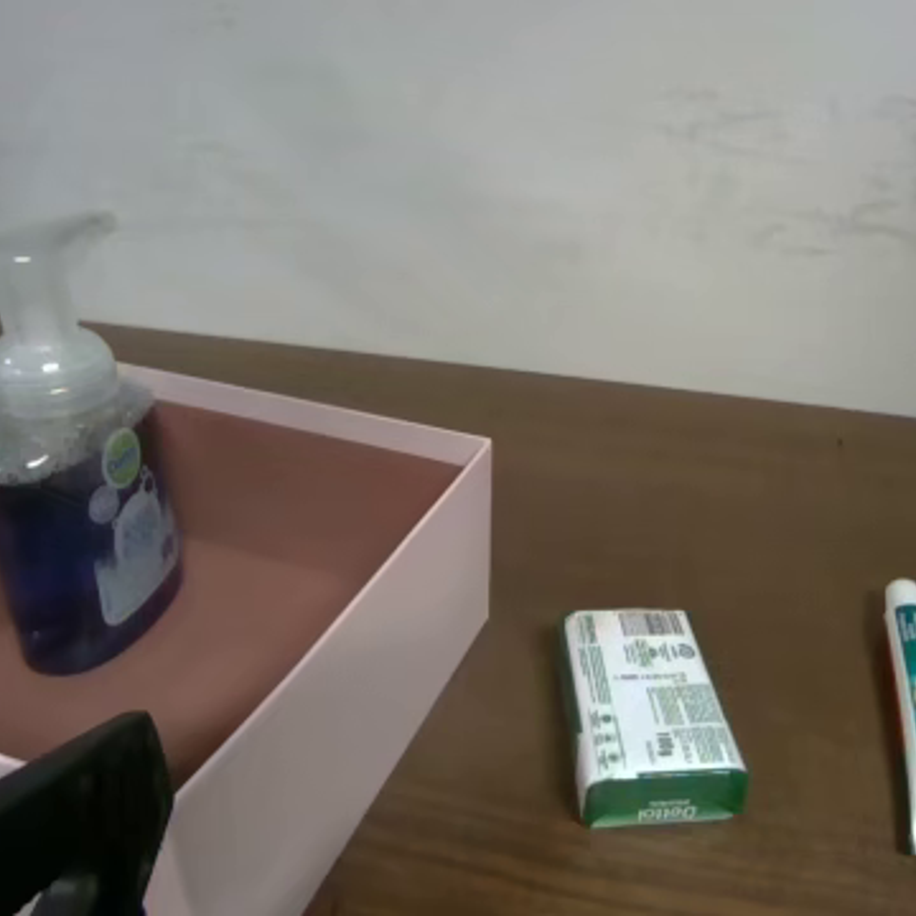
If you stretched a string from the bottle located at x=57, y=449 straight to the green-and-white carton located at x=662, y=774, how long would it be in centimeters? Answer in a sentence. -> The Euclidean distance from the bottle located at x=57, y=449 to the green-and-white carton located at x=662, y=774 measures 24.2 centimeters.
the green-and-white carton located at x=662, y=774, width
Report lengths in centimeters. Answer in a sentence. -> To fit around the green-and-white carton located at x=662, y=774, the fingers should spread 5.3 centimeters.
